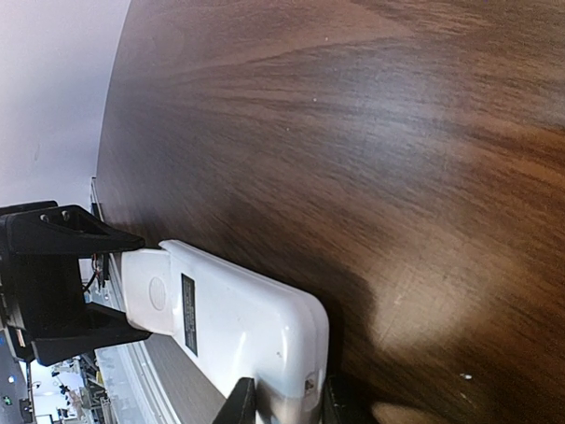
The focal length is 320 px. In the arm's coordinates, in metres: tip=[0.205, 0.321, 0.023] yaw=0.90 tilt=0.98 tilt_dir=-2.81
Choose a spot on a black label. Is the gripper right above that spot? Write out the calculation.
Black label: at (187, 282)
Going straight down, the gripper lands at: (289, 391)
Error right in the image: about -0.058 m
Error up in the image: about 0.031 m
Image right, in the arm's axes = (cos(yaw), sin(yaw)) = (cos(0.90), sin(0.90)) = (0.622, 0.783)
Image up, in the arm's axes = (-sin(yaw), cos(yaw)) = (-0.783, 0.622)
Move = error right * image right + error up * image up = -0.058 * (0.622, 0.783) + 0.031 * (-0.783, 0.622) = (-0.060, -0.026) m
Target = tip + move = (0.205, 0.321) + (-0.060, -0.026) = (0.145, 0.295) m
Distance to move = sqrt((-0.060)^2 + (-0.026)^2) = 0.065 m
Lined up (within 0.02 m)? 0.065 >= 0.02, so no
